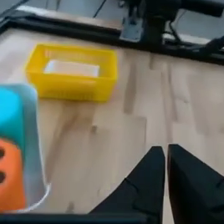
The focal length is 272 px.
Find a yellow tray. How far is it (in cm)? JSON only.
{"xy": [70, 85], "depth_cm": 45.6}
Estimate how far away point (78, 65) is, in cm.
50.3
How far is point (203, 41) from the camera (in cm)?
82.0
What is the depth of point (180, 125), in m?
0.476
